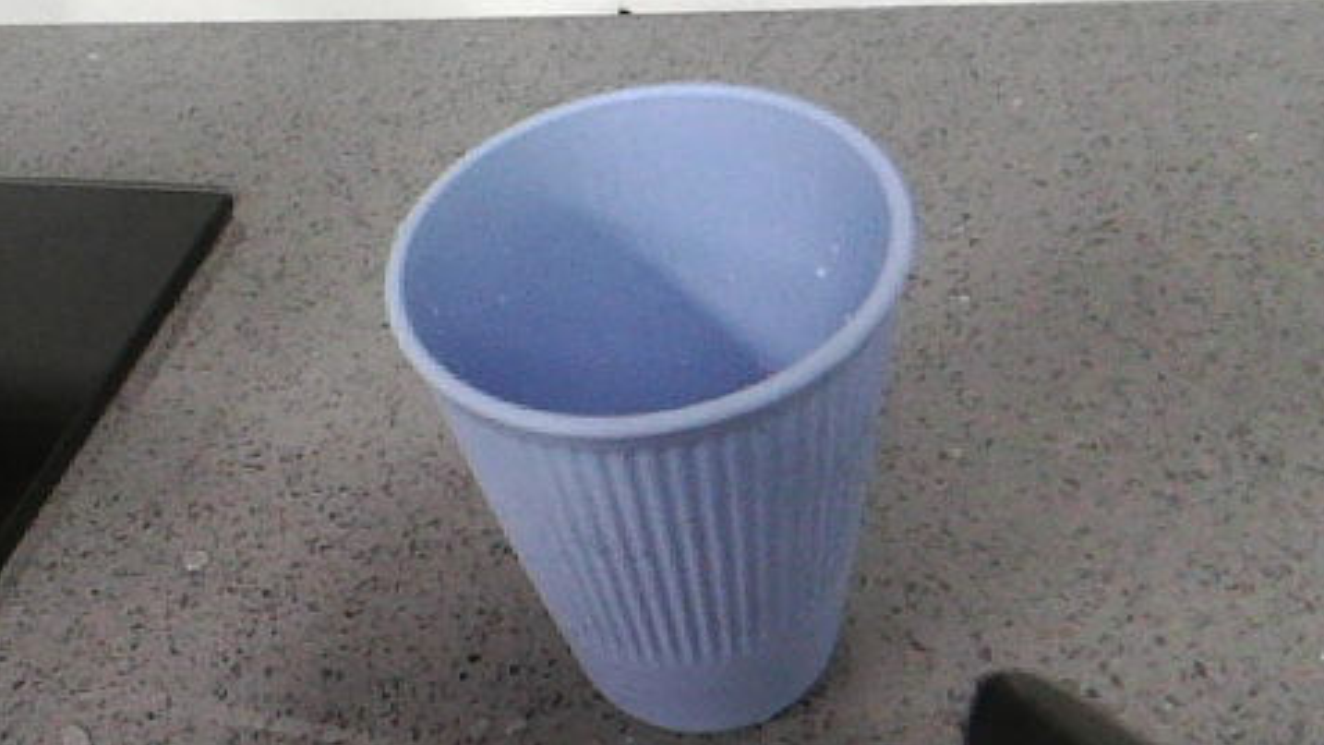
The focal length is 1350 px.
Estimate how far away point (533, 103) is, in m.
0.43
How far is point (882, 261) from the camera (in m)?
0.20
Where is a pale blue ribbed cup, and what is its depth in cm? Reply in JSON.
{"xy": [641, 297], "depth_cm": 25.4}
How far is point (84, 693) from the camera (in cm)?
31.4
